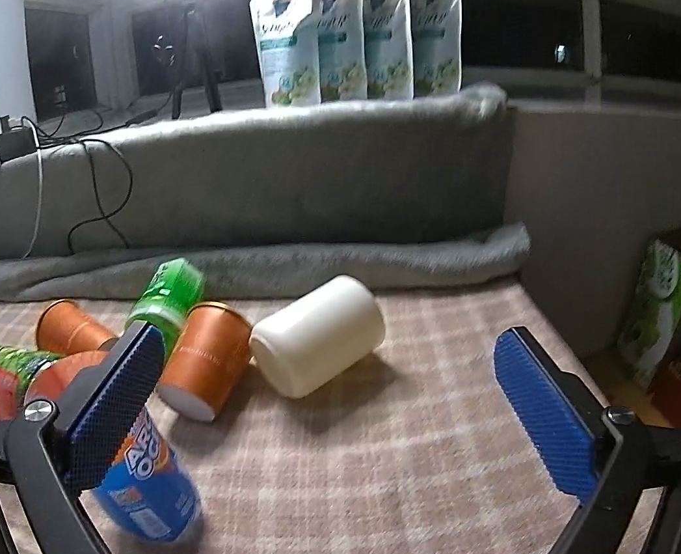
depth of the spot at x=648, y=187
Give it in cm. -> roughly 45.7 centimeters
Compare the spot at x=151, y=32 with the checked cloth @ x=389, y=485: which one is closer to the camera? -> the checked cloth @ x=389, y=485
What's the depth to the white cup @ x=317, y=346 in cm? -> roughly 29.9 centimeters
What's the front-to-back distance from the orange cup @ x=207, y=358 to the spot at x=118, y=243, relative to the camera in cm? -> roughly 17.8 centimeters
